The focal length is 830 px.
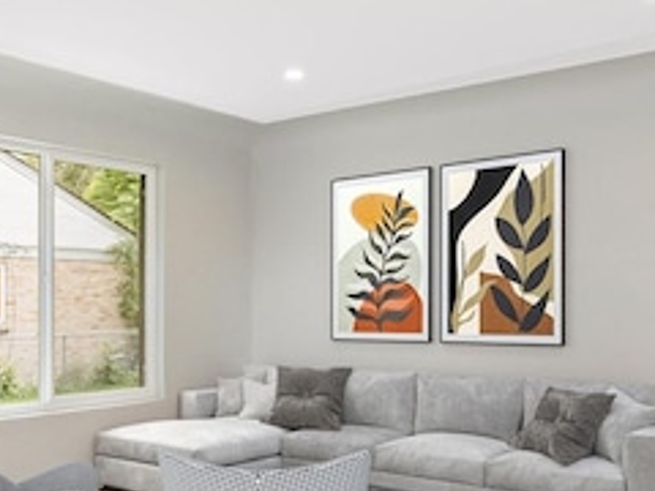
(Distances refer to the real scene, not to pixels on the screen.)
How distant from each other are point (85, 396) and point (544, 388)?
10.1 ft

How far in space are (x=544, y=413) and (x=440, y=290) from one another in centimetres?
133

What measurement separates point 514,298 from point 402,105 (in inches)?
64.0

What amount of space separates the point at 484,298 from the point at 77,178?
2.98 meters

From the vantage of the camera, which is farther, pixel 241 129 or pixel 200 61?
pixel 241 129

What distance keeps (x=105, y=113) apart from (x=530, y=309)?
3.23m

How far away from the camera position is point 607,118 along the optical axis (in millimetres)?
5549

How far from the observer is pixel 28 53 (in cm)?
480

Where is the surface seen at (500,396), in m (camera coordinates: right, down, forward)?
(1.09, 0.99, 5.52)

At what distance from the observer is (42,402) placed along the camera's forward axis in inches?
212

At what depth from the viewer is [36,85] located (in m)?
5.29

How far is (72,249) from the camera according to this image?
5.72 meters

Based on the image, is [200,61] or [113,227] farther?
[113,227]

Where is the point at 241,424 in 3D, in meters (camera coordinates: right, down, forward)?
(-0.63, 1.28, 5.85)

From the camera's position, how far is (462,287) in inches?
238

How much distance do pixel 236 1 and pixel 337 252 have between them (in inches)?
113

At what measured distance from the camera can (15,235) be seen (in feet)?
17.5

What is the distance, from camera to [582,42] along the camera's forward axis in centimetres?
495

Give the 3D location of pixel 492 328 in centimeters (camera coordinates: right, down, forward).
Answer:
(110, 58, 589)

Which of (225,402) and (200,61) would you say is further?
(225,402)

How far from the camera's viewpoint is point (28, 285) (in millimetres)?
5407
